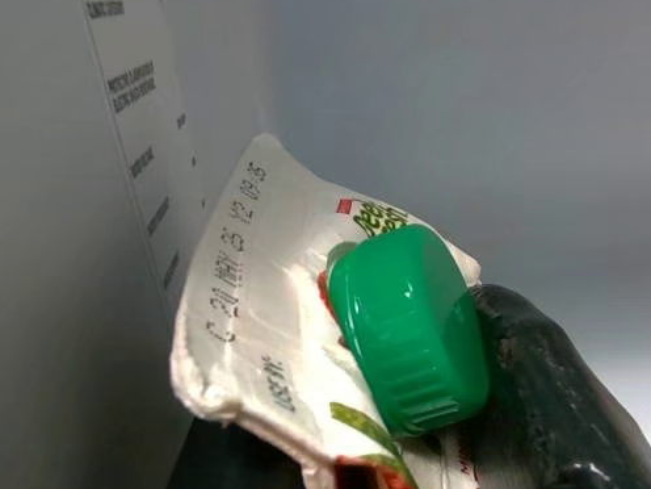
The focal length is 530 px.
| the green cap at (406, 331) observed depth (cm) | 6.7 |
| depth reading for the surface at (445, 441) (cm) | 7.7 |
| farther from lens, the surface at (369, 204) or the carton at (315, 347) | surface at (369, 204) |
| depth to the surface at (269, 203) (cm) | 8.9 |
